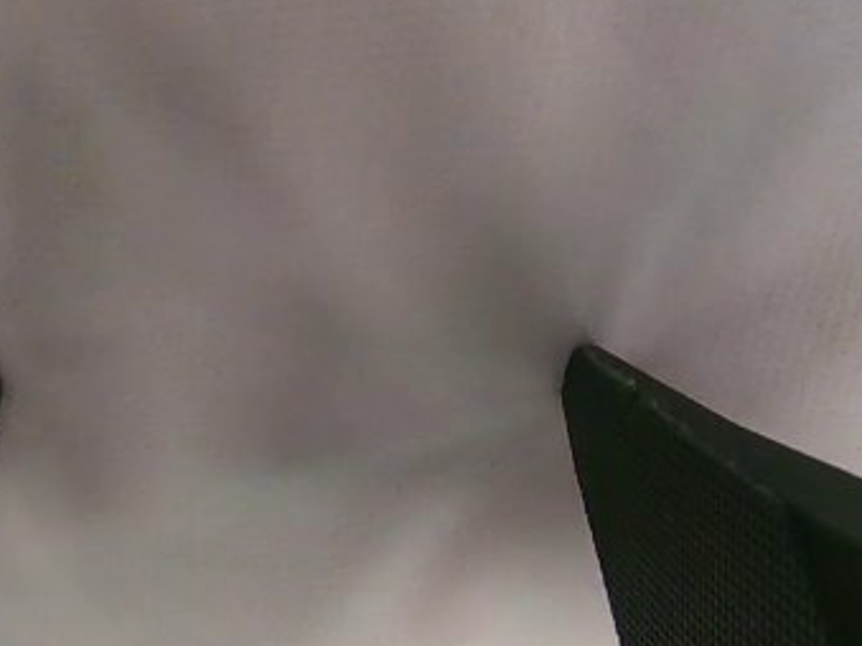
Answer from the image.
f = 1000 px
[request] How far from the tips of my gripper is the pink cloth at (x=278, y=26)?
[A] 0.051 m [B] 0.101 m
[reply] A
